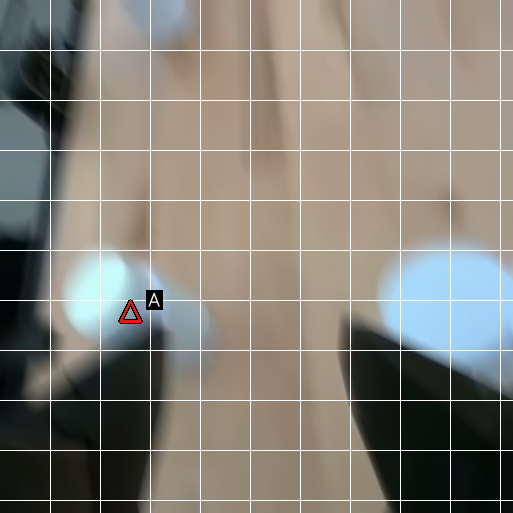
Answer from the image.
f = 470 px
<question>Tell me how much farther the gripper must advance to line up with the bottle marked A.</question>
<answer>8.7 centimetres forward.</answer>
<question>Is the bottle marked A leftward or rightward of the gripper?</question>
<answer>Left, I think.</answer>
